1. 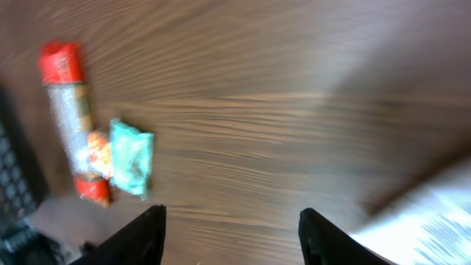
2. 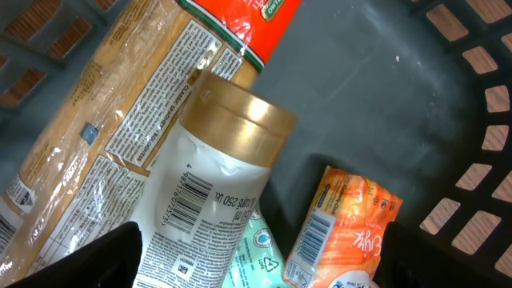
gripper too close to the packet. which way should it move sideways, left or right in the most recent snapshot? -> Left
